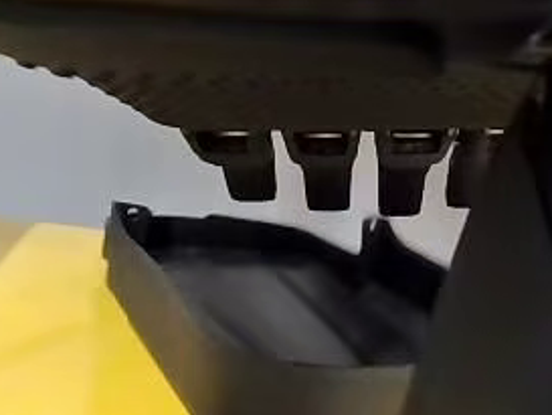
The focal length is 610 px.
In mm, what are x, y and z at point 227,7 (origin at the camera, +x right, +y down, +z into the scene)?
(-4, -18, 57)

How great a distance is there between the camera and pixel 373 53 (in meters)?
0.06

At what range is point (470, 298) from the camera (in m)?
0.07

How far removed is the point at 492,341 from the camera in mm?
61

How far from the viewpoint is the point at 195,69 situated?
7.1 centimetres

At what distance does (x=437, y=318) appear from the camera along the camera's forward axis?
7.1cm

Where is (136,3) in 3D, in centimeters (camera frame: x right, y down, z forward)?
(-1.2, -1.8, 5.9)

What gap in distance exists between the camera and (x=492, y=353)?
0.06m

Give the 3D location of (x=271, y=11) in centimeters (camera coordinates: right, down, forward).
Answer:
(0.0, -1.7, 5.7)

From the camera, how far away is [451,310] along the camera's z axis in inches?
2.67

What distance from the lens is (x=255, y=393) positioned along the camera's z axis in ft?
0.67

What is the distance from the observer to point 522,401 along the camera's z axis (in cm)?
5.8
